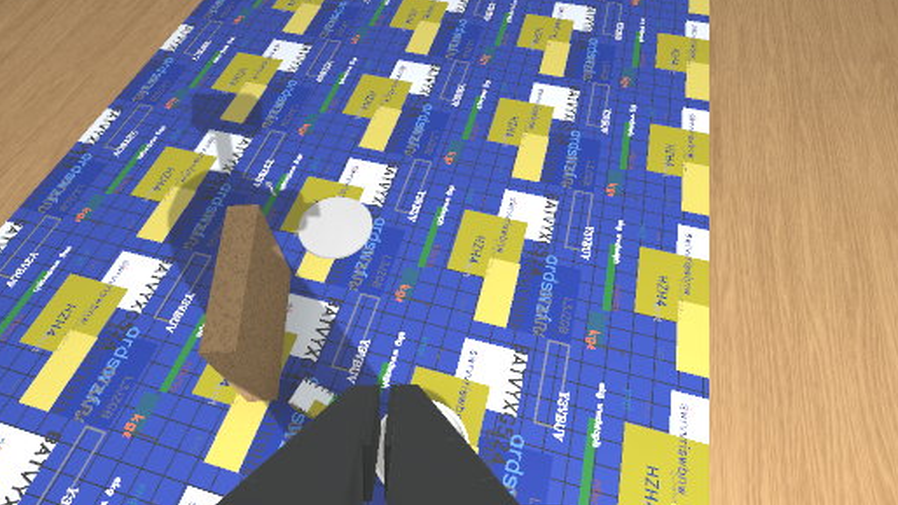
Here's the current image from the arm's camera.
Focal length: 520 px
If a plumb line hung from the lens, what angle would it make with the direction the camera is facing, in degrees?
33°

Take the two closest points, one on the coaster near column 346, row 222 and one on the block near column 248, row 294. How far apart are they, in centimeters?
3.1cm

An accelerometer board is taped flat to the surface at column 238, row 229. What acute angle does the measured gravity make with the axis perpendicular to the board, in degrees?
0°

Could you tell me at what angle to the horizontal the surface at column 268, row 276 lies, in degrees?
90°

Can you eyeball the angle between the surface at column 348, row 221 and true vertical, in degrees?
90°

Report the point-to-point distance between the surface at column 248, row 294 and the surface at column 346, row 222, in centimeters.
19.3cm

